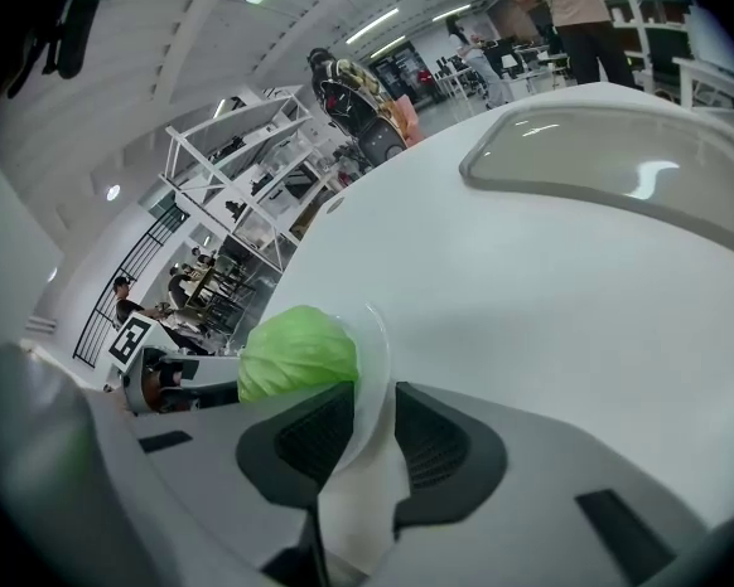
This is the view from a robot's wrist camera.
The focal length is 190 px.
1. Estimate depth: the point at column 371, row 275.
203 mm
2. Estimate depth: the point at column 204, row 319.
2259 mm
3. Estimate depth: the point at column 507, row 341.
90 mm
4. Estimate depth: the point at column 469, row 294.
120 mm
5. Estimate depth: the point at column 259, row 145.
1568 mm
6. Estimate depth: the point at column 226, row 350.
2164 mm
